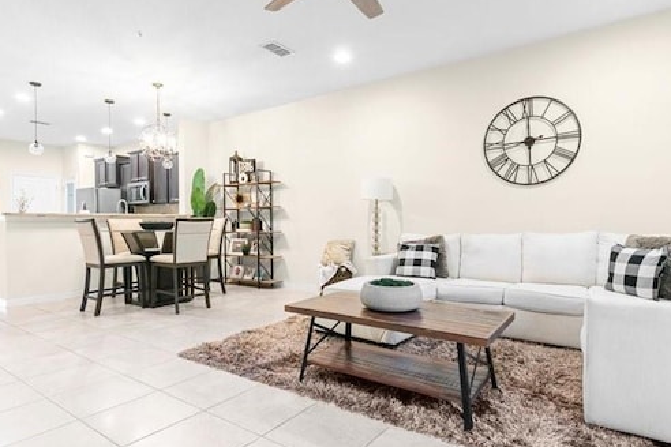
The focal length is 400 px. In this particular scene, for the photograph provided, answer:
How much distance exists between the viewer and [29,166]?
868 centimetres

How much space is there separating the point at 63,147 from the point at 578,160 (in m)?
10.3

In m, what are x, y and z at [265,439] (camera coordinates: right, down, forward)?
(-0.32, 1.00, 1.82)

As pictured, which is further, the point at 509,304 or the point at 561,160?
the point at 561,160

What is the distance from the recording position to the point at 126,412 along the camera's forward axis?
207 cm

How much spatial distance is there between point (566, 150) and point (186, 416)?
3897 millimetres

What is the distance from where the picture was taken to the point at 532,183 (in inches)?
160

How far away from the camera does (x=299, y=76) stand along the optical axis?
4911 millimetres

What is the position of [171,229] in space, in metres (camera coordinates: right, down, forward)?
(-2.07, 0.08, 4.98)

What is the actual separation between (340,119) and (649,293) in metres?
3.90

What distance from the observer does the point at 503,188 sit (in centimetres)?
422

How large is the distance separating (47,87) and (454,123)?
5178 millimetres

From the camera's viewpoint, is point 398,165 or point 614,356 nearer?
point 614,356

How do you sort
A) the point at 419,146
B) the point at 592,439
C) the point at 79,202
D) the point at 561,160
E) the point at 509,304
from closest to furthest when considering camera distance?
the point at 592,439 < the point at 509,304 < the point at 561,160 < the point at 419,146 < the point at 79,202

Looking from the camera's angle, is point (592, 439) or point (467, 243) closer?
point (592, 439)

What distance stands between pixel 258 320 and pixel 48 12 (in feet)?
10.7

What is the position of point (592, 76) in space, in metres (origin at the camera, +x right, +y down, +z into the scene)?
(2.37, -1.35, 3.76)

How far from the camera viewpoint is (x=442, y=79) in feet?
15.1

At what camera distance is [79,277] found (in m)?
5.27

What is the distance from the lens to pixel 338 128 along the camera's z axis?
546 cm

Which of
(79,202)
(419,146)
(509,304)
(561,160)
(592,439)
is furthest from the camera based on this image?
(79,202)

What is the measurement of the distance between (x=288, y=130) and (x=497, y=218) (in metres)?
3.26

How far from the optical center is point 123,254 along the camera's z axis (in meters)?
4.89
